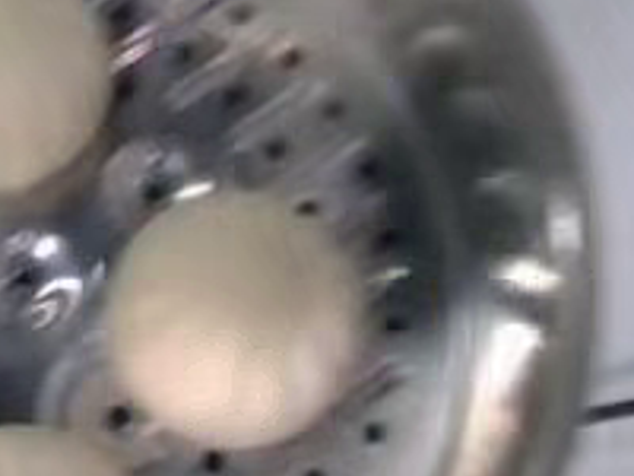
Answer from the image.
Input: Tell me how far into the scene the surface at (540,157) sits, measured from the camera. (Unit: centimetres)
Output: 29.3 cm
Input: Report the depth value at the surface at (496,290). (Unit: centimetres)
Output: 31.7 cm
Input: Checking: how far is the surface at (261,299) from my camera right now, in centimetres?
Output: 28.5 cm
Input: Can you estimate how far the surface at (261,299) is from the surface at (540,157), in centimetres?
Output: 8.2 cm
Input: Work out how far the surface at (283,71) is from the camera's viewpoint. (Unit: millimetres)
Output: 358 mm
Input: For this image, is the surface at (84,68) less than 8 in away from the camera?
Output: No
